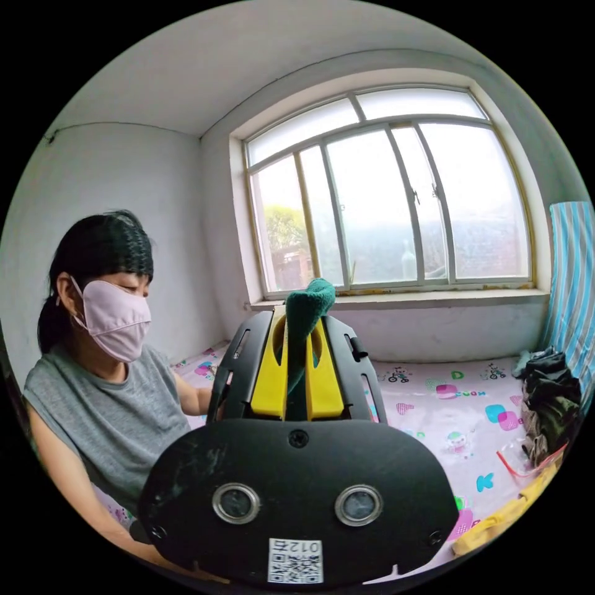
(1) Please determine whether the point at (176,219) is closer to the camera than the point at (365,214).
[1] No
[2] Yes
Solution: [1]
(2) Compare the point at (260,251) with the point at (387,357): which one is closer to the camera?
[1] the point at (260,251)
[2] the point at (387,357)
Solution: [2]
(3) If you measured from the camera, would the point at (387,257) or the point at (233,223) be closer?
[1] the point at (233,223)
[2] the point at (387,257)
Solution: [2]
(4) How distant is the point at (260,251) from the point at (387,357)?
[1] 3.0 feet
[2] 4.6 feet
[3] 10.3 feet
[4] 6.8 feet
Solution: [2]
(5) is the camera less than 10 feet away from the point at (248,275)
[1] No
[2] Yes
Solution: [2]
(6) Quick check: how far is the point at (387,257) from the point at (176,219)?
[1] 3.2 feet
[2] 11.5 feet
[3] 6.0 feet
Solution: [3]
